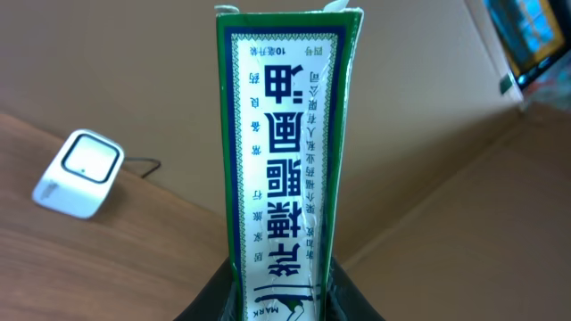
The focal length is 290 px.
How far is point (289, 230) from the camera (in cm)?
7.1
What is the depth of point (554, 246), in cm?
59.1
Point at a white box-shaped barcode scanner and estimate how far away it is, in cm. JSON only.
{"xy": [72, 188], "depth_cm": 44.6}
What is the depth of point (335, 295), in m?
0.066
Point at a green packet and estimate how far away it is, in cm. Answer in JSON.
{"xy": [286, 52], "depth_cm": 6.0}
